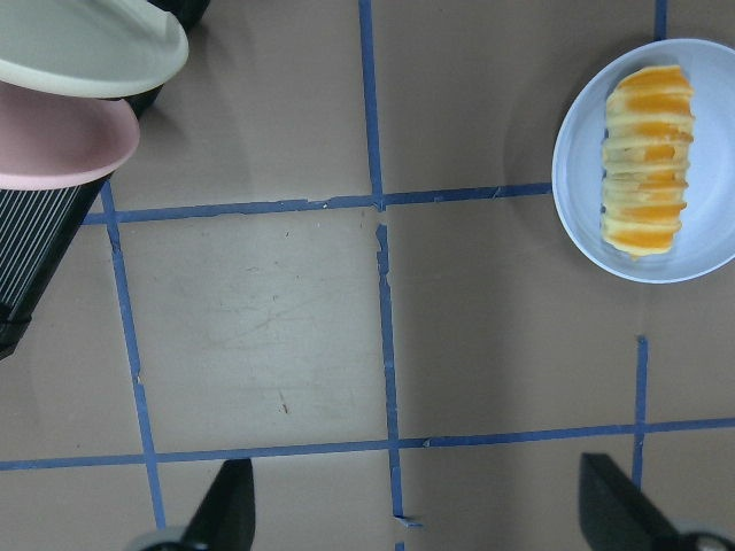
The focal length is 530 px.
Q1. What's the camera depth reading for the spot at column 155, row 342?
A1. I'd say 0.497 m.

Q2. Along the viewing direction, how far away is the spot at column 520, row 340?
A2. 0.498 m or so.

Q3. Distance of the spot at column 598, row 208 from the lens?
A3. 0.467 m.

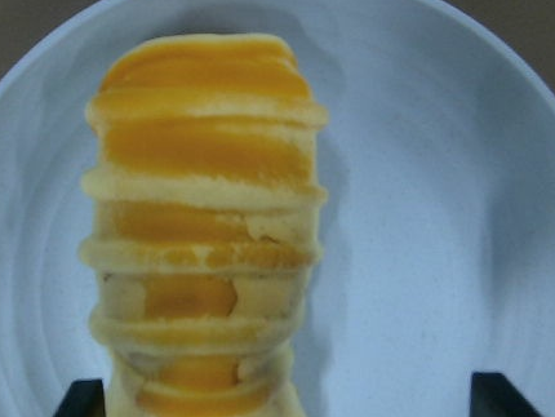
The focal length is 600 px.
Q4. What's the camera depth reading for the spot at column 393, row 169?
A4. I'd say 0.190 m.

Q5. Along the viewing direction, how far away is the spot at column 254, row 398?
A5. 0.154 m or so.

Q6. Distance of the spot at column 358, row 399 from the lens?
A6. 0.201 m.

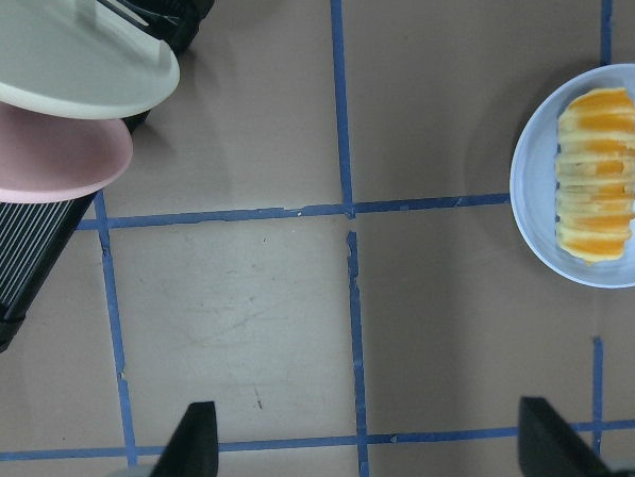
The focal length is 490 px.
Q7. What's the camera depth reading for the spot at column 420, row 338?
A7. I'd say 0.489 m.

Q8. Along the viewing direction, how far away is the spot at column 369, row 125?
A8. 0.458 m or so.

Q9. Distance of the spot at column 318, row 418 from the lens?
A9. 0.505 m.

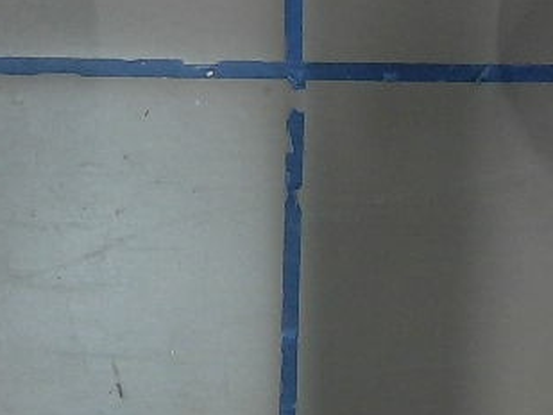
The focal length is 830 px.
Q10. What's the camera depth reading for the spot at column 303, row 199?
A10. I'd say 0.482 m.

Q11. Along the viewing direction, how far away is the spot at column 546, row 237?
A11. 0.489 m or so.

Q12. Distance of the spot at column 9, row 371 from the lens?
A12. 0.500 m.

